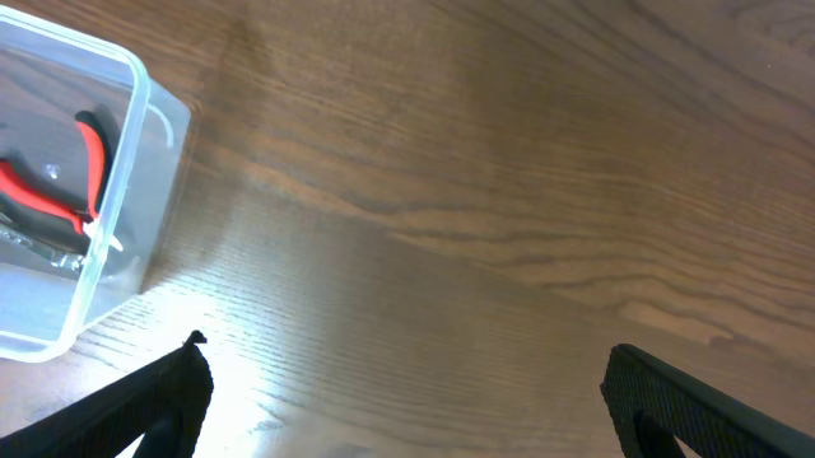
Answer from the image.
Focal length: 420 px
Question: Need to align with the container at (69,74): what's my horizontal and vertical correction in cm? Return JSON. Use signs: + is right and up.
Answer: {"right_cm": -25.6, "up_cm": 4.8}

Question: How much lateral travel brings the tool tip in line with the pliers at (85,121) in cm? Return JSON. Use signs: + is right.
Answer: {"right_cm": -23.9}

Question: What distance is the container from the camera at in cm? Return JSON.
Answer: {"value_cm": 31.1}

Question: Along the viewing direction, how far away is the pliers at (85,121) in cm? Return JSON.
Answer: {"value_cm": 30.5}

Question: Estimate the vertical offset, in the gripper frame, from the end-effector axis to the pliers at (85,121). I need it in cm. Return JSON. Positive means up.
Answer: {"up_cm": 1.6}

